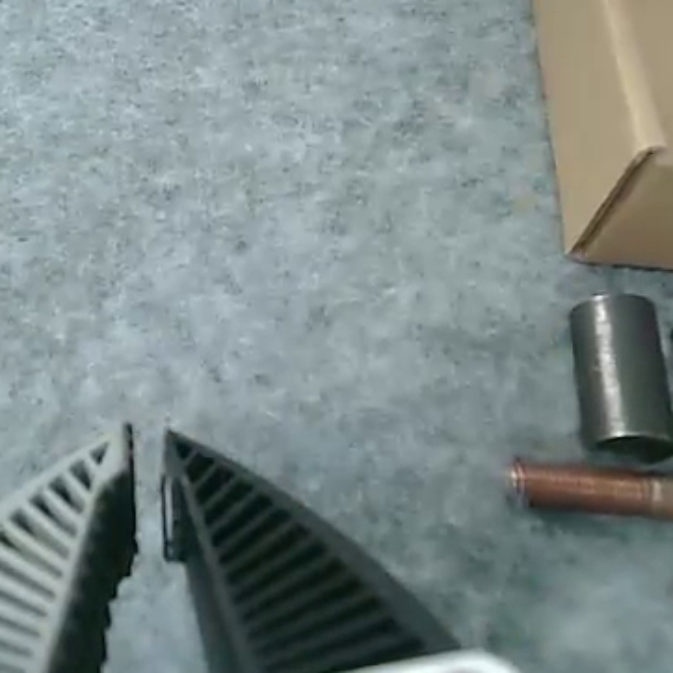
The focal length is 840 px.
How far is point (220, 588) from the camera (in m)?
0.10
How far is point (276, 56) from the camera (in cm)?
23.9
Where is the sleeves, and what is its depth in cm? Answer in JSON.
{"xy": [621, 376], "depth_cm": 17.2}
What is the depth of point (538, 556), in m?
0.17
